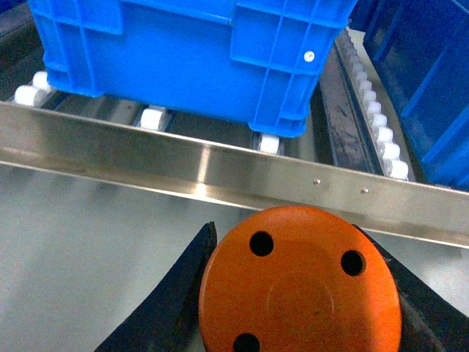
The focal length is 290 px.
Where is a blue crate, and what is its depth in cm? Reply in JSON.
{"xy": [220, 59], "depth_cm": 28.2}
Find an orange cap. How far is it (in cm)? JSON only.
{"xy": [295, 281], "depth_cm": 6.6}
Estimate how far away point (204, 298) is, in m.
0.063
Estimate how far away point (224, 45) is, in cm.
27.3
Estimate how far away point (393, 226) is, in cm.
33.8
